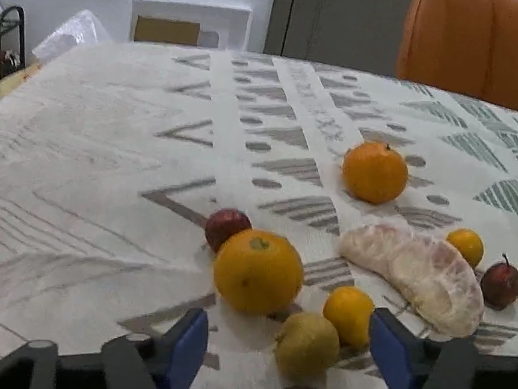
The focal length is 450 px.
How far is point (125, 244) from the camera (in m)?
0.21
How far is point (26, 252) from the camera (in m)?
0.19
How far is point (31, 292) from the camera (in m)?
0.17
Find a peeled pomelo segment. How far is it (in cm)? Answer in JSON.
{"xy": [416, 276], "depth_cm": 22.6}
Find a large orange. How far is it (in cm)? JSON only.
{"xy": [258, 271], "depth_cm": 18.5}
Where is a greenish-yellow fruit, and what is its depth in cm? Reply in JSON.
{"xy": [307, 344], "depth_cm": 16.7}
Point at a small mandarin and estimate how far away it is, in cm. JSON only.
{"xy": [465, 245], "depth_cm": 24.6}
